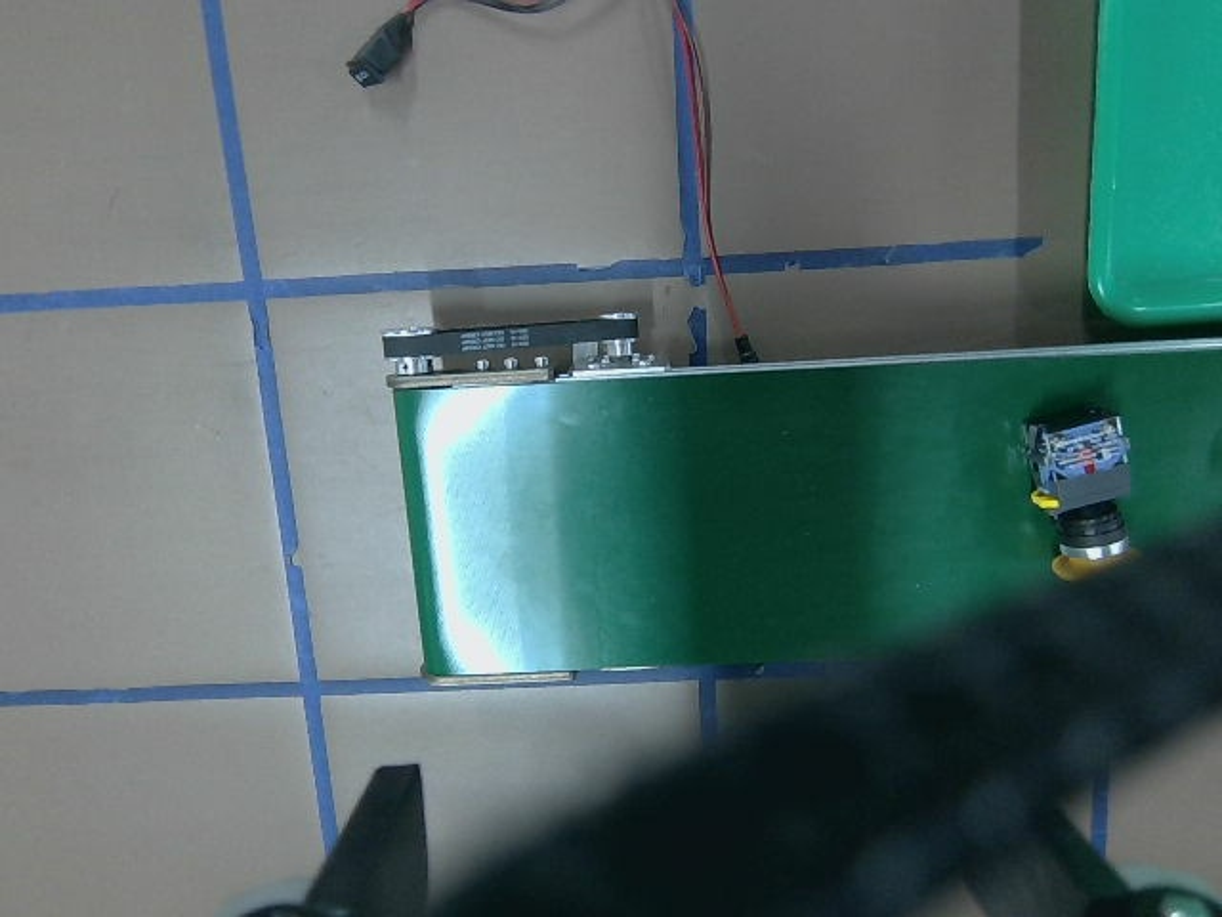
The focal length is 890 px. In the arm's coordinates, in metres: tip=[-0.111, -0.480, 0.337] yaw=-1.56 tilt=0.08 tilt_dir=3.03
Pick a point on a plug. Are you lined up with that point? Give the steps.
Plug: pixel (388, 46)
Where the gripper would land: (651, 472)
Gap right in the picture ≈ -0.126 m
Gap up in the picture ≈ 0.207 m
Picture right, in the arm's axes = (cos(yaw), sin(yaw)) = (cos(-1.56), sin(-1.56)) = (0.011, -1.000)
Picture up, in the arm's axes = (-sin(yaw), cos(yaw)) = (1.000, 0.011)
Move = gap right * picture right + gap up * picture up = -0.126 * (0.011, -1.000) + 0.207 * (1.000, 0.011) = (0.206, 0.128) m
Target = tip + move = (-0.111, -0.480) + (0.206, 0.128) = (0.095, -0.352) m
Distance to move = sqrt(0.206^2 + 0.128^2) = 0.243 m
Lined up (within 0.02 m)? 0.243 >= 0.02, so no
